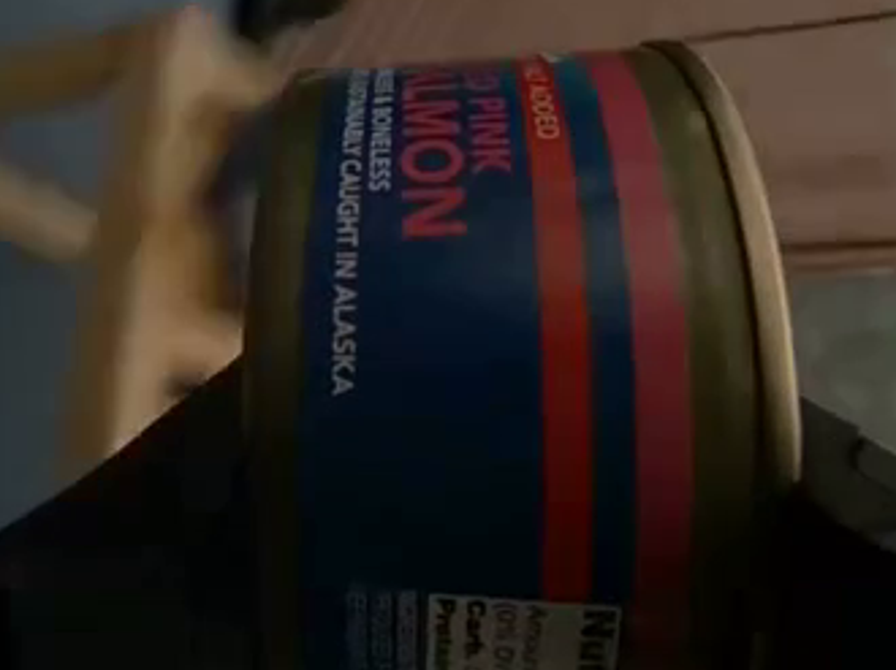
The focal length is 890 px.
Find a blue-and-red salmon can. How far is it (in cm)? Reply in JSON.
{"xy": [498, 318], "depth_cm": 7.2}
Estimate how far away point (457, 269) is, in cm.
7.3
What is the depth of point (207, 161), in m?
0.26
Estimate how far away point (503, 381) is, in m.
0.07
